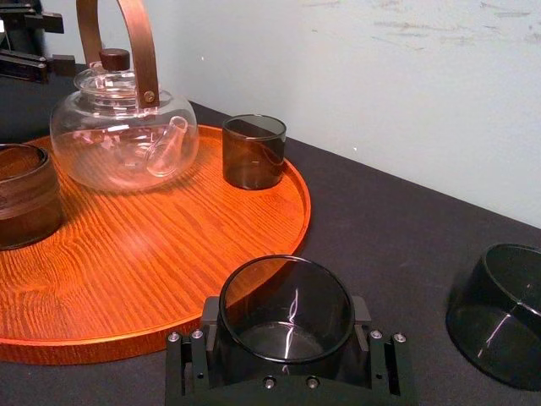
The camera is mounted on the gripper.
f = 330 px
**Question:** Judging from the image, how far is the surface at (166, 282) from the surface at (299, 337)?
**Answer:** 10.7 centimetres.

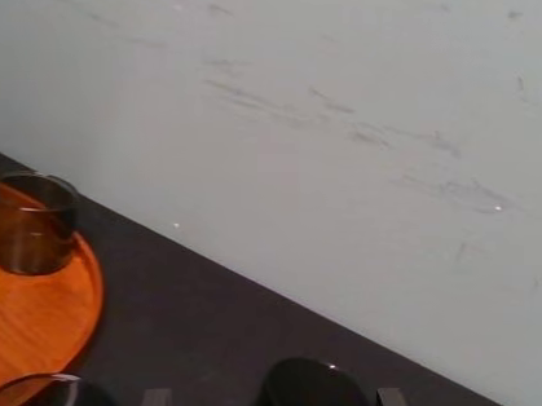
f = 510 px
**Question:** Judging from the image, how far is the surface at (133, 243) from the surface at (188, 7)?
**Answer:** 22.7 centimetres.

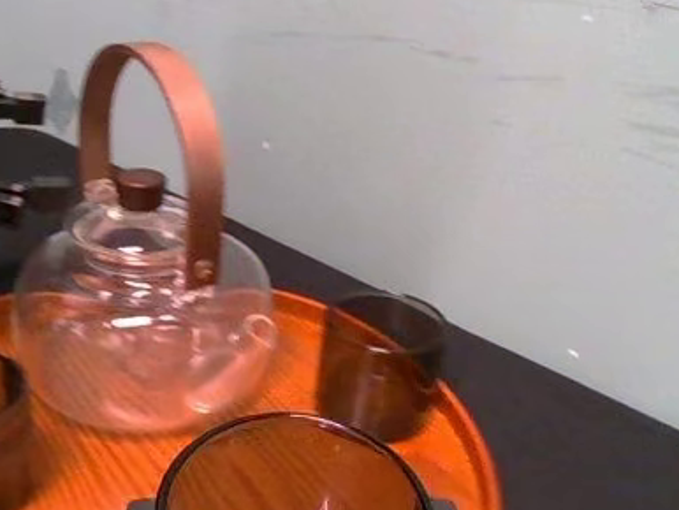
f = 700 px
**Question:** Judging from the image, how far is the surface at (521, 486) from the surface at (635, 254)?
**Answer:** 16.8 centimetres.

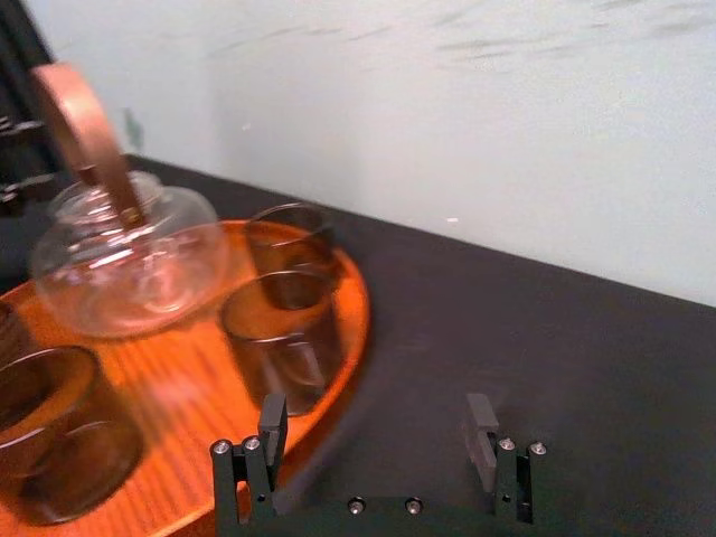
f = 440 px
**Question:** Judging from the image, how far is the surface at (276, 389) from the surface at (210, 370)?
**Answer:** 7.8 centimetres.

